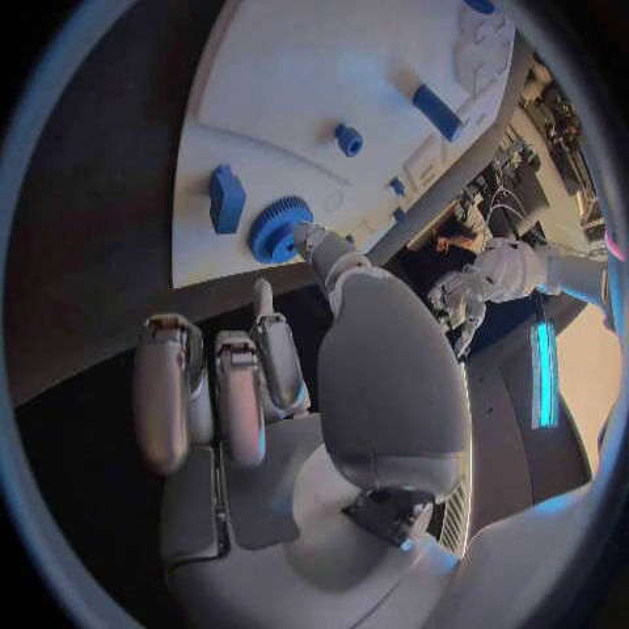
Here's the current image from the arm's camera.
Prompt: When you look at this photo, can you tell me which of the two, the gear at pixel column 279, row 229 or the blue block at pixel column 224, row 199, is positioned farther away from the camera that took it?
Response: the gear

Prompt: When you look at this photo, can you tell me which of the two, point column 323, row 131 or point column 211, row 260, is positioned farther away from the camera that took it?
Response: point column 211, row 260

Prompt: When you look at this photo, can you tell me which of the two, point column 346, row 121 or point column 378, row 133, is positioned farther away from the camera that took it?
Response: point column 378, row 133

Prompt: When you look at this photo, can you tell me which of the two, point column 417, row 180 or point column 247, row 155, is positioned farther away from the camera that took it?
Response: point column 417, row 180

